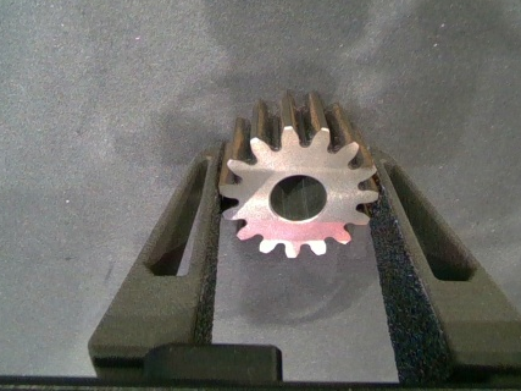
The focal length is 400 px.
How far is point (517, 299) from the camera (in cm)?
16.4
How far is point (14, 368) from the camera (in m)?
0.187
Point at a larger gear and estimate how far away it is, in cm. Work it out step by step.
Location: (298, 170)
Endpoints: (220, 182), (373, 167)
Size in the image = √((373 − 220)² + (182 − 167)²) = 154 px
Physical size ≈ 4.1 cm
Distance = focal length × physical size ÷ size in the image = 400 × 4.1 ÷ 154 = 10.6 cm
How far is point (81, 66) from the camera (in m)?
0.112
